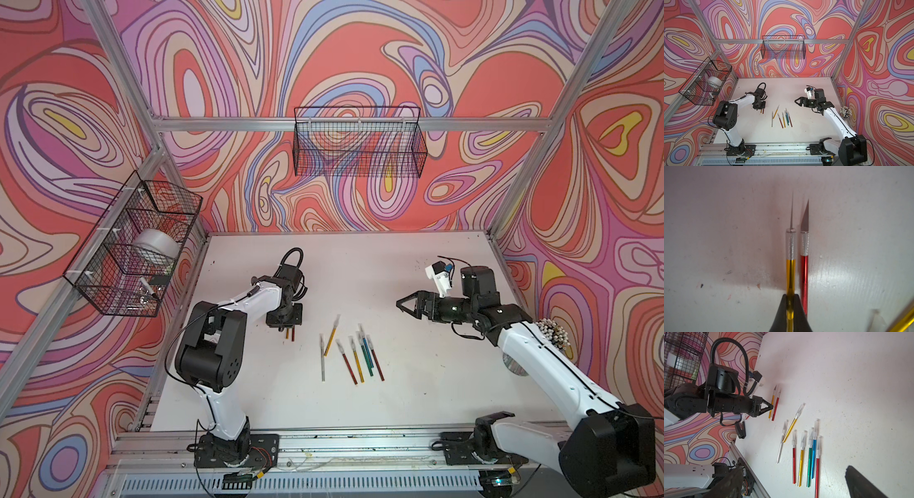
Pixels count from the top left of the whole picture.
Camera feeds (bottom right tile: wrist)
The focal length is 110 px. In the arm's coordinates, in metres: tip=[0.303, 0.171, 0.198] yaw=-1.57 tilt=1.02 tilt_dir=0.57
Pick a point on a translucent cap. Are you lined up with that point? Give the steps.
Translucent cap: pixel (794, 437)
Spot straight below the gripper: (854, 461)
Error right in the image ≈ -0.172 m
Error up in the image ≈ 0.056 m
Image right, in the arm's axes = (cos(yaw), sin(yaw)) = (cos(-1.57), sin(-1.57)) = (0.001, -1.000)
Image up, in the arm's axes = (-sin(yaw), cos(yaw)) = (1.000, 0.001)
Move = error right · image right + error up · image up = -0.172 · (0.001, -1.000) + 0.056 · (1.000, 0.001) = (0.056, 0.172) m
Target = tip + move = (0.303, 0.171) + (0.056, 0.172) = (0.359, 0.343) m
Length of the move = √(0.056² + 0.172²) = 0.181 m
Lined up (within 0.02 m)? 0.181 ≥ 0.02, so no
